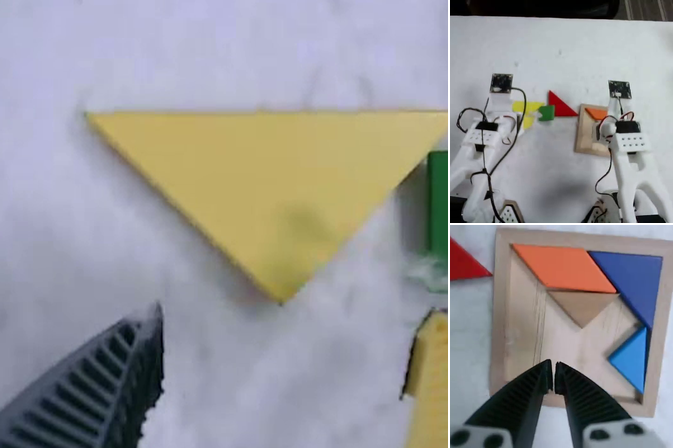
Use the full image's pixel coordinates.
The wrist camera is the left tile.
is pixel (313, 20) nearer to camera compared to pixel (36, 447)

No.

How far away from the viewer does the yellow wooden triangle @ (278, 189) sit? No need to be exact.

It's 5 in away.

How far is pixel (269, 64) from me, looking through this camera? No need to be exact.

Pixel (269, 64) sits about 5 in away.

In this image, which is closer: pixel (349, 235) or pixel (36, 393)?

Pixel (36, 393) is closer to the camera.

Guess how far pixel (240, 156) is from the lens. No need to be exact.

The camera is 5 in from pixel (240, 156).

